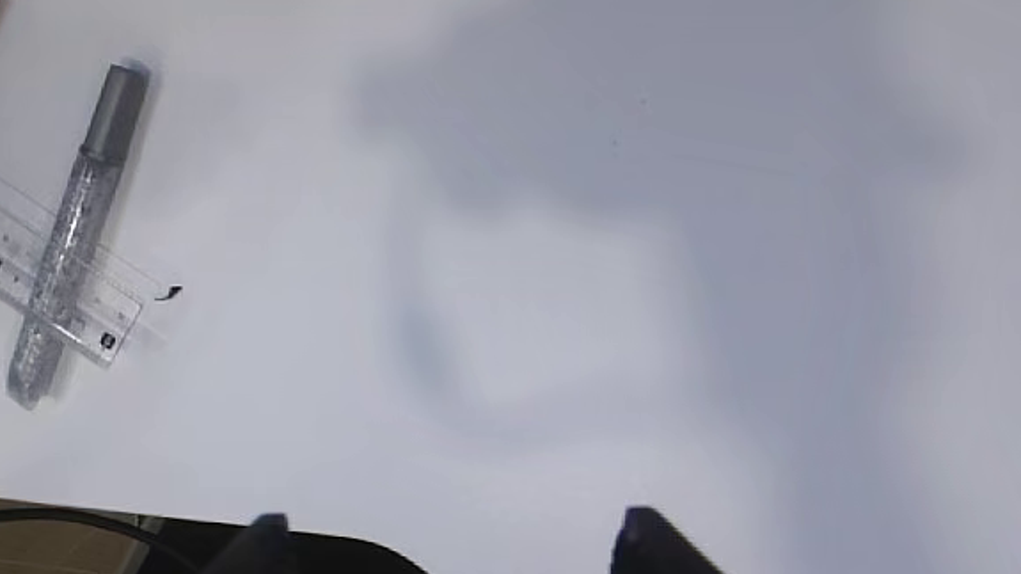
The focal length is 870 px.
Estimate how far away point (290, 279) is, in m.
0.313
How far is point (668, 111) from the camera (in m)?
0.283
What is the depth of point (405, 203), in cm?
30.2
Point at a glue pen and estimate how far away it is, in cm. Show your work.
Location: (100, 162)
Endpoints: (20, 404), (130, 68)
Apparent size = sqrt((130 - 20)^2 + (404 - 68)^2) = 354 px
True size: about 13.0 cm
Distance from the camera = focal length * true size / apparent size = 870 * 13.0 / 354 = 31.9 cm
